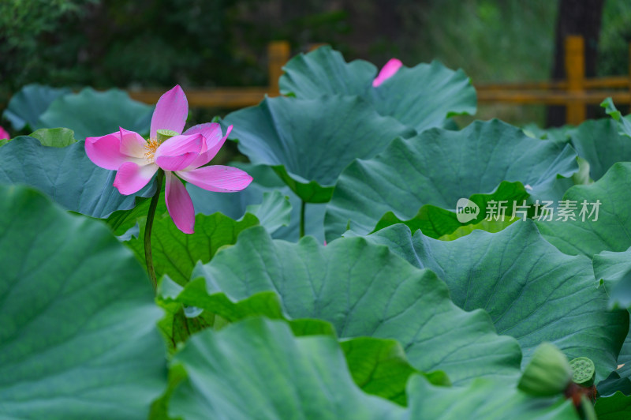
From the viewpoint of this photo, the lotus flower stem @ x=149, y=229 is 1.5 m away.
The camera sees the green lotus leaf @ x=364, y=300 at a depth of 1.3 m.
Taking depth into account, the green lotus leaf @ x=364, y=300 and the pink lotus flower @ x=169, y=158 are 0.3 m apart.
